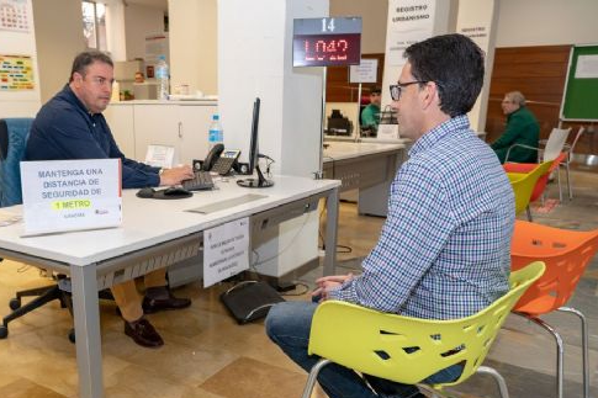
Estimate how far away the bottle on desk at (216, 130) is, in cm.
310.5
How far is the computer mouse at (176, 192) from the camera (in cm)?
219.5
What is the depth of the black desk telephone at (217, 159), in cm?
287.9
